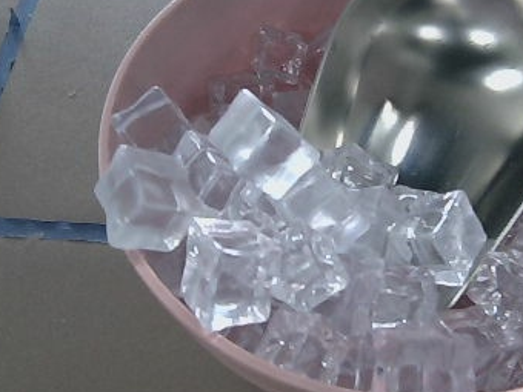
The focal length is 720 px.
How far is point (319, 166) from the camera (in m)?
0.232
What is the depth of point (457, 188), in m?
0.250
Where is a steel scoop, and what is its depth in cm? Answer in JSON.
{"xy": [460, 73], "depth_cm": 24.9}
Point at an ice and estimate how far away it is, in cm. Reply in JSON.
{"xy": [145, 196], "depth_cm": 22.1}
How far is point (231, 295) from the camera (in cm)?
21.4
